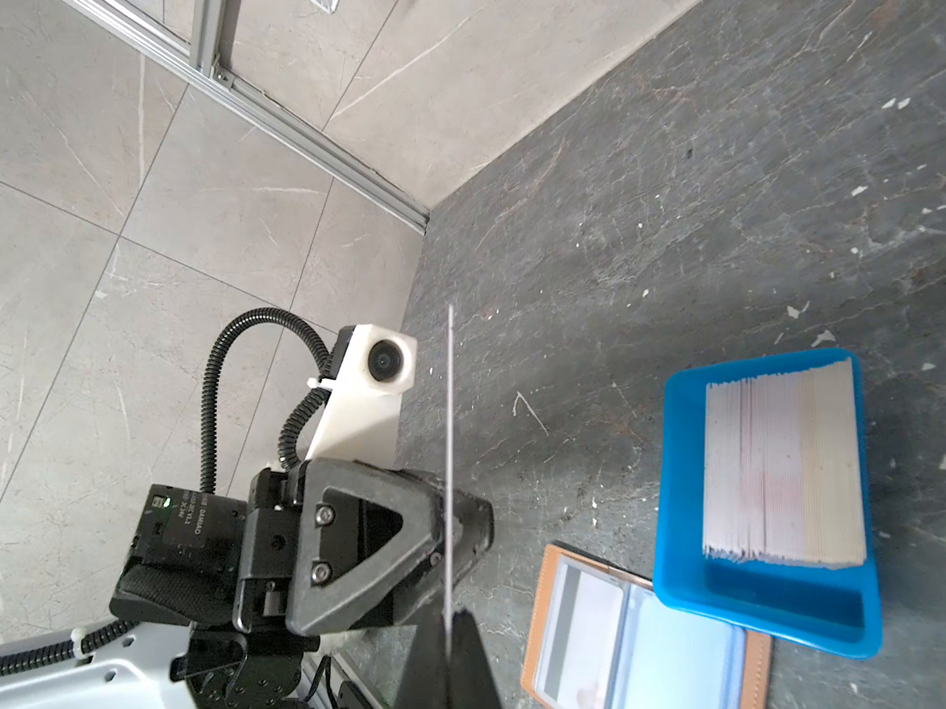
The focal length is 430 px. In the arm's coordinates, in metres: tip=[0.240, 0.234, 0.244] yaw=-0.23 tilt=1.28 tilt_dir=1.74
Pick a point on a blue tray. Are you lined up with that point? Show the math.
Blue tray: pixel (816, 606)
Going straight down, the gripper lands at: (835, 684)
Error right in the picture ≈ 0.006 m (measured in the arm's xy plane; from this camera angle, the point appears left of the landing spot)
Error up in the picture ≈ 0.031 m
Picture right, in the arm's axes = (cos(yaw), sin(yaw)) = (cos(-0.23), sin(-0.23)) = (0.974, -0.228)
Picture up, in the arm's axes = (-sin(yaw), cos(yaw)) = (0.228, 0.974)
Move = error right × picture right + error up × picture up = 0.006 × (0.974, -0.228) + 0.031 × (0.228, 0.974) = (0.013, 0.029) m
Goal = tip + move = (0.240, 0.234) + (0.013, 0.029) = (0.253, 0.263) m
Length of the move = √(0.013² + 0.029²) = 0.032 m
Lined up (within 0.02 m)? 0.032 ≥ 0.02, so no
